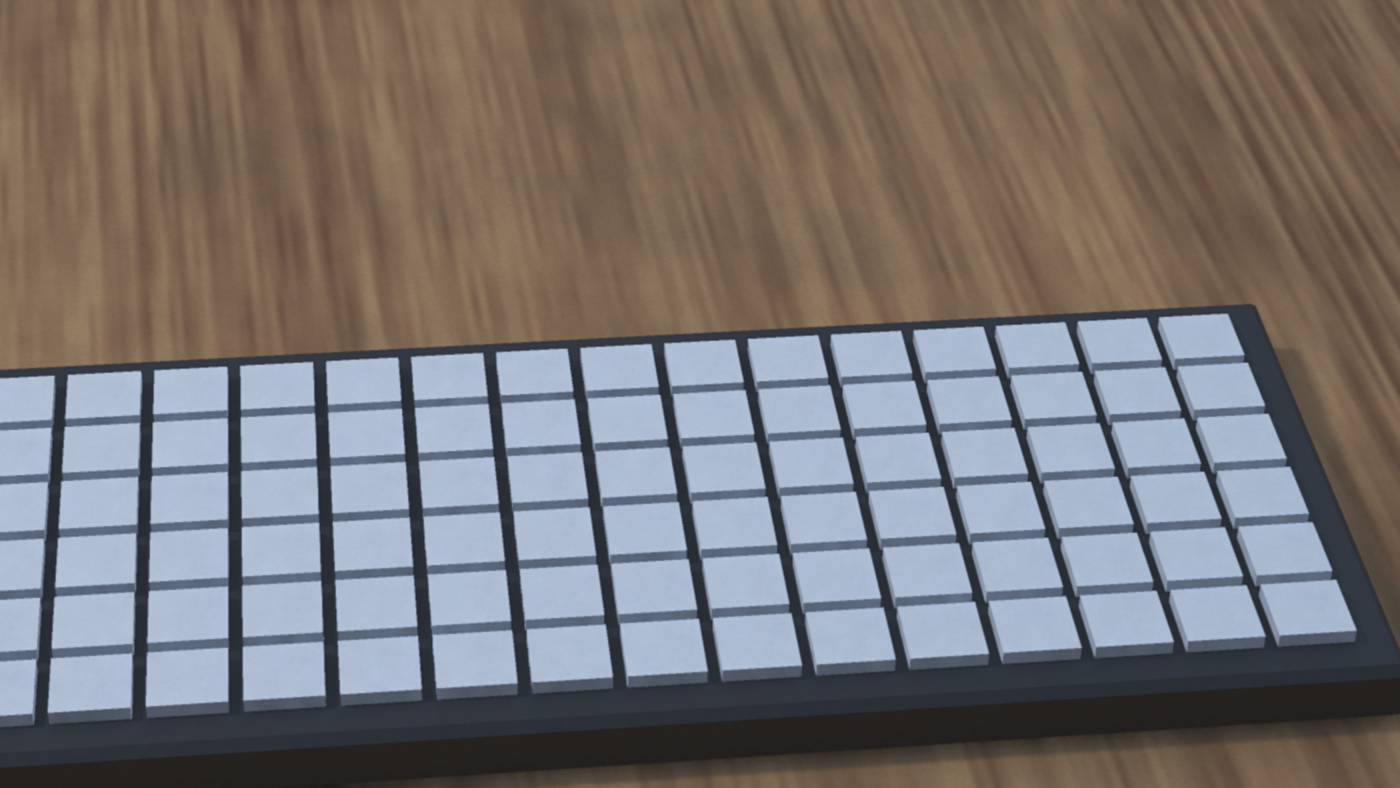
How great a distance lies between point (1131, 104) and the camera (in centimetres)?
87.9

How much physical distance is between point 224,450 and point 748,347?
12.1 centimetres

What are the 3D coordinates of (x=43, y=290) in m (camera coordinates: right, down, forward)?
(-0.156, -0.025, 0.804)

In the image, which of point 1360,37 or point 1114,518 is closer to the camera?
point 1114,518

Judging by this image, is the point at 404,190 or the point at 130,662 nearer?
the point at 130,662

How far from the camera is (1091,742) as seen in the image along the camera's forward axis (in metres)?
0.684

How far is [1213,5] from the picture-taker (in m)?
0.920

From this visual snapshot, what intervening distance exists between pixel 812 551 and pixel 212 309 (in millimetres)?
174

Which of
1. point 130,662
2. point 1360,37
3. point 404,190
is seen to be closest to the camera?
point 130,662

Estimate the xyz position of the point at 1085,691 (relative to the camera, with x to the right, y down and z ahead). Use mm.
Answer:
(77, 60, 677)

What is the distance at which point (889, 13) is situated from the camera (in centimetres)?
91.4

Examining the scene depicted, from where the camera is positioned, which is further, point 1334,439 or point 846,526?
point 1334,439

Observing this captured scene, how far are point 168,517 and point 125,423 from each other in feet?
0.124

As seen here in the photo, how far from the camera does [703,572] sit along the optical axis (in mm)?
702

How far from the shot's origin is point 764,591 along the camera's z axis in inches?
27.33

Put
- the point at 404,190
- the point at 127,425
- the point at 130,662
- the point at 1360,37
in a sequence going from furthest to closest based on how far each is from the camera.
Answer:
1. the point at 1360,37
2. the point at 404,190
3. the point at 127,425
4. the point at 130,662

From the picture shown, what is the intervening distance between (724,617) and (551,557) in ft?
0.132

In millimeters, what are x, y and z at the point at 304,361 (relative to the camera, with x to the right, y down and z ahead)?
(-89, -7, 760)

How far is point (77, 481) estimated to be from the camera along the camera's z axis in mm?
719

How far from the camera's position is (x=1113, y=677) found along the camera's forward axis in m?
0.679

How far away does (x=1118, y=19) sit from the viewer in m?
0.914

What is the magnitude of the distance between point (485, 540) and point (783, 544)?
63 mm

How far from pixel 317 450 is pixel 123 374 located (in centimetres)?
5.0
